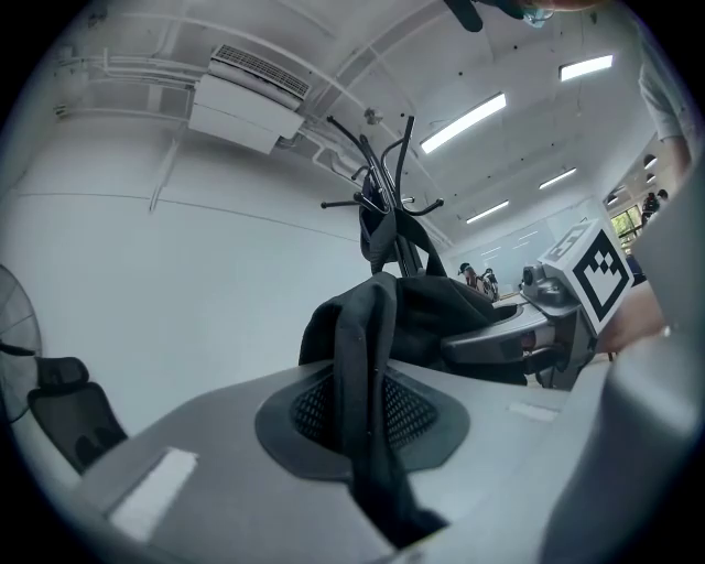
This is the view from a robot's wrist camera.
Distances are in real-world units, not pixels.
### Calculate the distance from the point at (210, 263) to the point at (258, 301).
418mm

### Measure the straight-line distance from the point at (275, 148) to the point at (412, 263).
2286mm

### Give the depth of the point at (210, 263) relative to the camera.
910mm

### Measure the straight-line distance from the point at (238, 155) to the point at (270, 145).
375mm

